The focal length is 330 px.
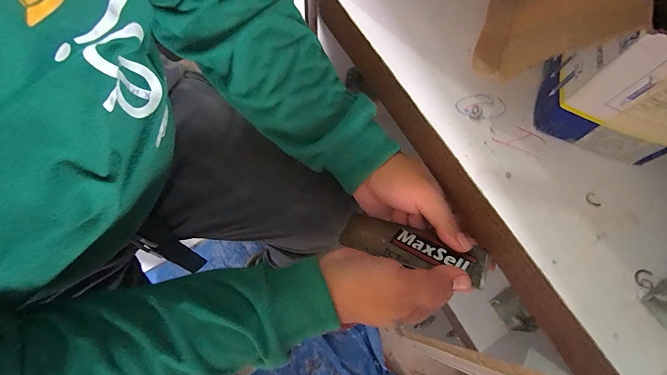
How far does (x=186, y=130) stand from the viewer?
1.288 ft

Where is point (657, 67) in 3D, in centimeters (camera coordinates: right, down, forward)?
(19.0, -7.0, 19.1)

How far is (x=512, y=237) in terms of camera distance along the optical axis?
0.248 metres

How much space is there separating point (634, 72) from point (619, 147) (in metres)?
0.079

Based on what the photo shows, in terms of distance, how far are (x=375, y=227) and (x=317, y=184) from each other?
137 mm

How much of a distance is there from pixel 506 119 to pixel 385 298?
0.595ft

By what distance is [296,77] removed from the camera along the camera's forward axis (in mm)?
307

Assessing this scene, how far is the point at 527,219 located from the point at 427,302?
100 millimetres

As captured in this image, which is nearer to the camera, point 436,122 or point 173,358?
point 173,358

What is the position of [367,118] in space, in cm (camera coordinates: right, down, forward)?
(3.3, -6.7, 31.8)

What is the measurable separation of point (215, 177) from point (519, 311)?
1.419 feet

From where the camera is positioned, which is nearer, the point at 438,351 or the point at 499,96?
the point at 499,96

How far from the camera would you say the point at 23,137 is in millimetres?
206

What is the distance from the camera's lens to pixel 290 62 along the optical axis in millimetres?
306

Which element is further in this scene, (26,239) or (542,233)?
(542,233)

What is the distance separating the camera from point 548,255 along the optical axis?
0.787 ft

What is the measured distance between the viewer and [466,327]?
1.407 ft

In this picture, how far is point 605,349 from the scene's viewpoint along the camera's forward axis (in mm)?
221

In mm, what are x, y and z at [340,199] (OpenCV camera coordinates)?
(9, 16, 442)

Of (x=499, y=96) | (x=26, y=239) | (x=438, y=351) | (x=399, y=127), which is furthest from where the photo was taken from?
(x=438, y=351)

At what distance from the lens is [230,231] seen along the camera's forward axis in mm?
454

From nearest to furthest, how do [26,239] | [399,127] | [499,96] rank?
[26,239]
[499,96]
[399,127]

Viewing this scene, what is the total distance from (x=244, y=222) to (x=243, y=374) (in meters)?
0.590
